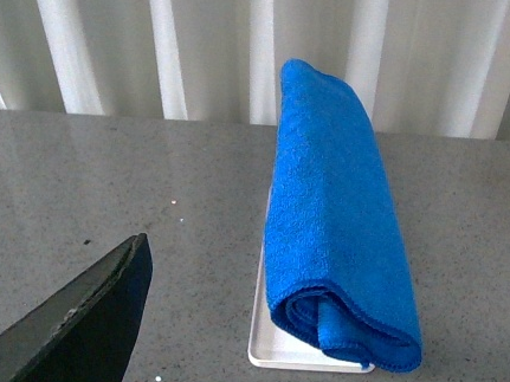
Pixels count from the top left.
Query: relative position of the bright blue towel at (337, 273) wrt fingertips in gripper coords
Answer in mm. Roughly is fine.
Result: Right 18 millimeters, down 140 millimeters, forward 141 millimeters
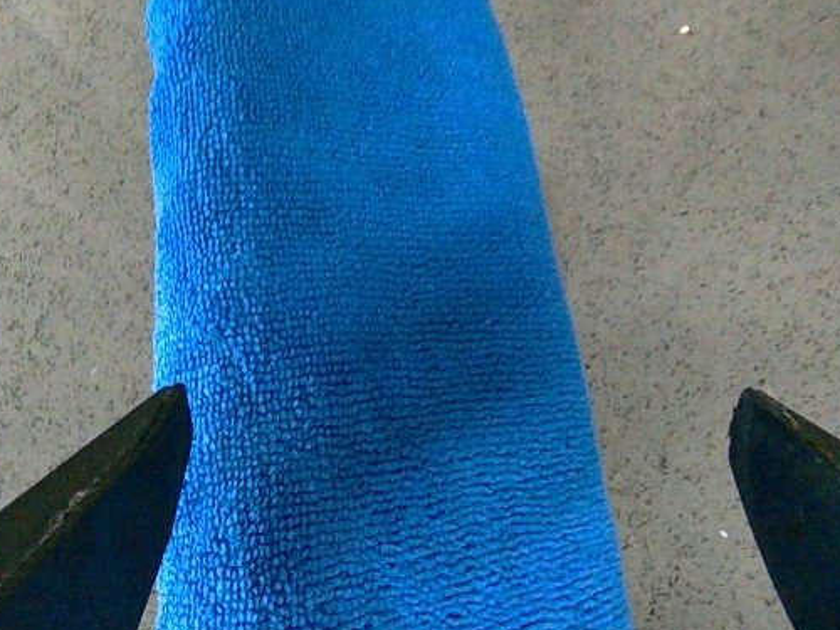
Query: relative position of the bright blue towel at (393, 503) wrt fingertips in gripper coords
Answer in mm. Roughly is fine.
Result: Left 8 millimeters, down 41 millimeters, forward 19 millimeters
